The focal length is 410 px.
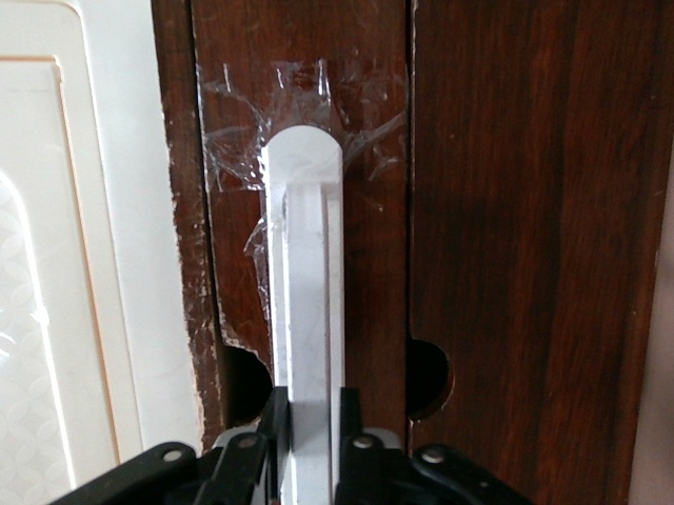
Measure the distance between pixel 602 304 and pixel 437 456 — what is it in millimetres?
127

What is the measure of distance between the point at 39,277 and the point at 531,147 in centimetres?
21.3

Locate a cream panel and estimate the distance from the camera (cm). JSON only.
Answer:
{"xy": [63, 262], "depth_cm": 17.0}

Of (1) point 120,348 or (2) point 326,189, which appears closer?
(2) point 326,189

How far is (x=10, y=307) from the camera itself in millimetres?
174

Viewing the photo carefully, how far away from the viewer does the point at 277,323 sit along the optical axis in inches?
6.03

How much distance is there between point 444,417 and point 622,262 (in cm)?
10.7

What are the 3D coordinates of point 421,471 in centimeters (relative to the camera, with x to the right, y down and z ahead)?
(2.1, 5.4, 10.3)

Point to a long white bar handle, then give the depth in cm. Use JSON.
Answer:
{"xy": [305, 262], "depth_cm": 13.1}

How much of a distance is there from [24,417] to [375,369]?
161mm

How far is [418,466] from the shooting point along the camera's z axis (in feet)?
0.344

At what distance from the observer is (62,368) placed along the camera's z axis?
0.181m

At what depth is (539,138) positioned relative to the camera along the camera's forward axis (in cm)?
16.8

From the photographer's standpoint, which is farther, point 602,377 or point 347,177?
point 602,377

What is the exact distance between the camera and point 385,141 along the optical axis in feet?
0.532

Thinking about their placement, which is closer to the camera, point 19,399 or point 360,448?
point 360,448

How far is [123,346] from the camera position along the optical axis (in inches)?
7.08

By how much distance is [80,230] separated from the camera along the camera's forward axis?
16.7 cm

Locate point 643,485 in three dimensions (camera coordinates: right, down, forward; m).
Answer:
(0.149, 0.112, 0.200)
